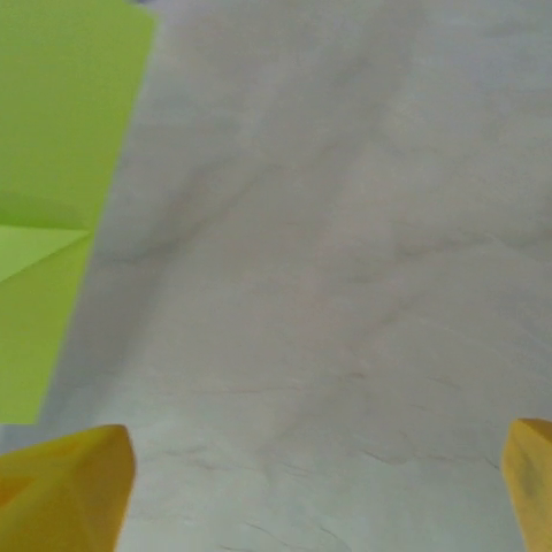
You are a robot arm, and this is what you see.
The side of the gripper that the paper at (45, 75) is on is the left.
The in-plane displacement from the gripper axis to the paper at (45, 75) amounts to 107 millimeters to the left and 66 millimeters up.
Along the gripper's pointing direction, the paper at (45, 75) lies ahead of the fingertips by 127 millimeters.
